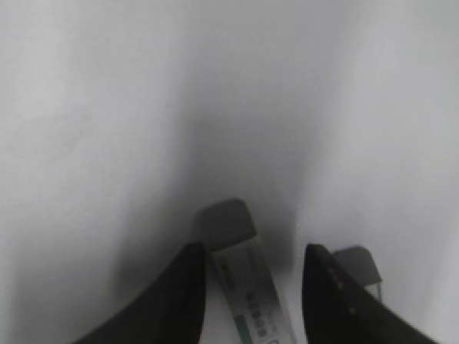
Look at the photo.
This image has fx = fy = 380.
Question: Find the distance between the eraser near (x=250, y=295) and the camera.
[A] 7 centimeters [B] 4 centimeters [C] 12 centimeters
Answer: [C]

